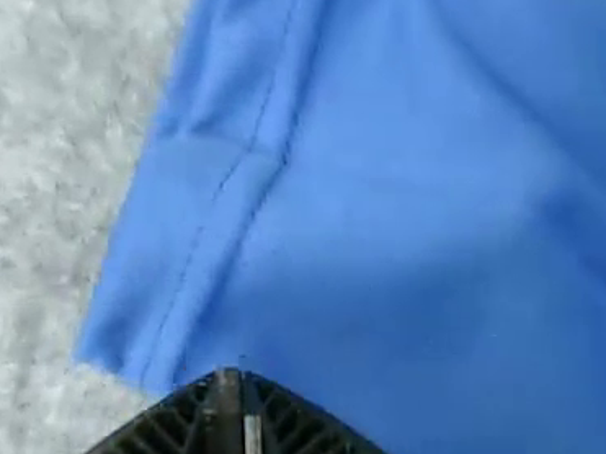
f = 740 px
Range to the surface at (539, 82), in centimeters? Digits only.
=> 13.8
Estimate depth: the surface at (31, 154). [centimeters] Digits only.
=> 13.5
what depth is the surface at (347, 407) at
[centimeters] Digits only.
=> 13.4
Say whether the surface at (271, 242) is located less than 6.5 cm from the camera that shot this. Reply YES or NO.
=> NO
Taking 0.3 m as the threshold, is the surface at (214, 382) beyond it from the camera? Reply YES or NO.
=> NO
